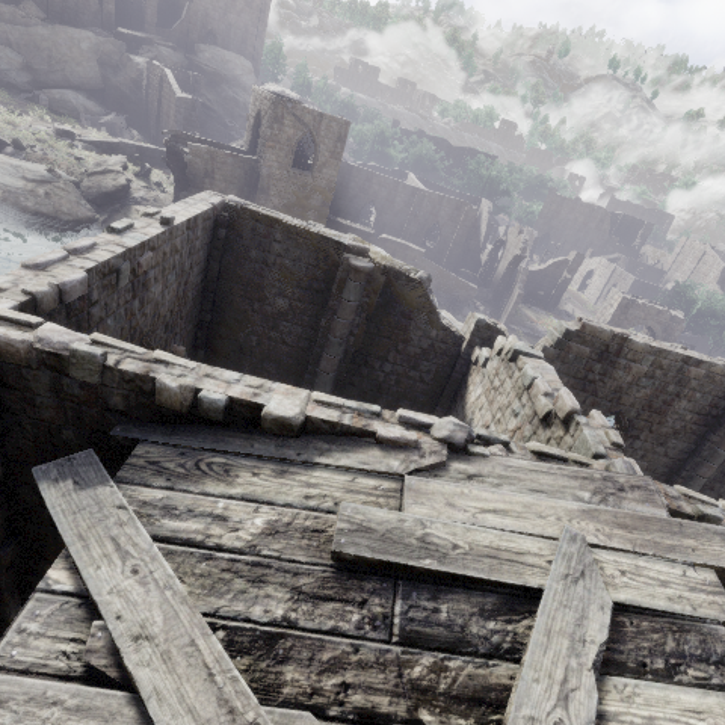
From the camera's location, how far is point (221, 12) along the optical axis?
215 feet

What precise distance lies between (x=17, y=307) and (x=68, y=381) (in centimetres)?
146

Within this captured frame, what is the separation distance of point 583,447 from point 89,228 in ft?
118

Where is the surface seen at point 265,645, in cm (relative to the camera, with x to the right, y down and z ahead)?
(-89, 262, 446)

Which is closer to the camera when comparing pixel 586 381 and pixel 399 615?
pixel 399 615

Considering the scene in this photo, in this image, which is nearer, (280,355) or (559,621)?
(559,621)

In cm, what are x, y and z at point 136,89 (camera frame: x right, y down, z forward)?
(-2533, -3073, 5627)

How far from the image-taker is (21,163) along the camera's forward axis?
34.1 meters

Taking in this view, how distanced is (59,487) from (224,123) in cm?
6503

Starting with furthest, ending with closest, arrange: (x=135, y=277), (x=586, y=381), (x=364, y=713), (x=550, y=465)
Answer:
(x=586, y=381)
(x=135, y=277)
(x=550, y=465)
(x=364, y=713)

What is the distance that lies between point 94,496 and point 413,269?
1213 cm

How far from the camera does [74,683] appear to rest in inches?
162

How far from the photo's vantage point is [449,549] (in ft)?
17.2

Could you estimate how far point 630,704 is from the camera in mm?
4220

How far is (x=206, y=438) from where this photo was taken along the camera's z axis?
6.50 m

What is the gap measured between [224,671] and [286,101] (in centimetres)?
3683

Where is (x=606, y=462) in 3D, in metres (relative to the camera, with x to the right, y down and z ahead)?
(3.87, 1.59, 7.45)

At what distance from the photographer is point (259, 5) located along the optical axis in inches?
2666

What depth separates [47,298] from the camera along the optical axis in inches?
294

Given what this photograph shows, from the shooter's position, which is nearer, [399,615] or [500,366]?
[399,615]

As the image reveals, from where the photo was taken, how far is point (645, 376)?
16.5 meters

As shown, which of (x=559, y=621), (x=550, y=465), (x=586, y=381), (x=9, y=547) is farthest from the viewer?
(x=586, y=381)

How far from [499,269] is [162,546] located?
49642 mm
